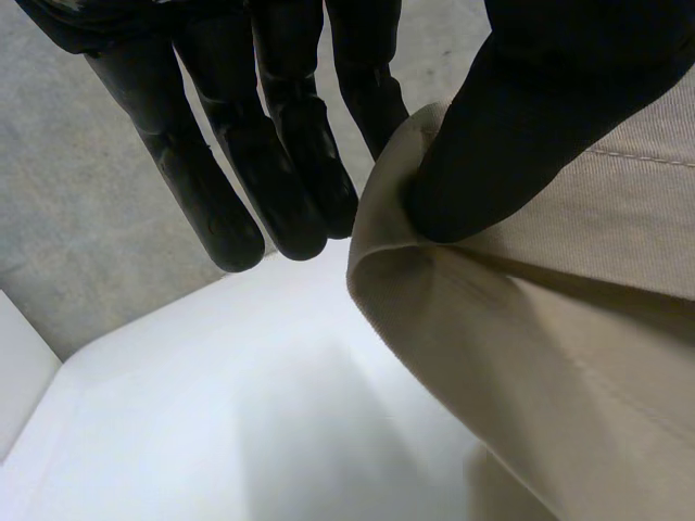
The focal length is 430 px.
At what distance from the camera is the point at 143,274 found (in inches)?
23.94

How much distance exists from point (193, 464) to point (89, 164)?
0.431m

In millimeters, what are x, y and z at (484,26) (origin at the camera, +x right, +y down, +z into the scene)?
(211, -368, 654)

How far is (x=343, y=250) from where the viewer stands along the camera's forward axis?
563mm

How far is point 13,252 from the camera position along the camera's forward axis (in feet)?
1.809

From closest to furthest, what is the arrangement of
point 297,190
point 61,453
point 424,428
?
1. point 297,190
2. point 424,428
3. point 61,453

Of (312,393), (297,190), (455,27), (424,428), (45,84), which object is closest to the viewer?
(297,190)

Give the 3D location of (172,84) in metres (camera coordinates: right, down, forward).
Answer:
(-0.045, -0.046, 0.107)

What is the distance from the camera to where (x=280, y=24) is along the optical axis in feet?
0.394

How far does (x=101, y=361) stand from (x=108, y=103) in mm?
326

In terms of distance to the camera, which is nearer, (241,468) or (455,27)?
(241,468)

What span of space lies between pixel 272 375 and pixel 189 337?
17.8 cm

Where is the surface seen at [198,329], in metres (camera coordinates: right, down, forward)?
(-0.178, 0.077, 0.504)

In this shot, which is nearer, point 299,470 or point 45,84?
point 299,470

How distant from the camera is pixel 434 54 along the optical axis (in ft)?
2.109

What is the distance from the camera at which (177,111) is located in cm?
11.1

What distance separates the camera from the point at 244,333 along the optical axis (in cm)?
44.9

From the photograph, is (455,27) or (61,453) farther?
(455,27)

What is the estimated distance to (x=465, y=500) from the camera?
0.205 m

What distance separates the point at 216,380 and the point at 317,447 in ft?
0.506

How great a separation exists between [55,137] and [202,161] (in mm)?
542

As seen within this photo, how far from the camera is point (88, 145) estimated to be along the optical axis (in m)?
0.541

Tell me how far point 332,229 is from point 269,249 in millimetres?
531
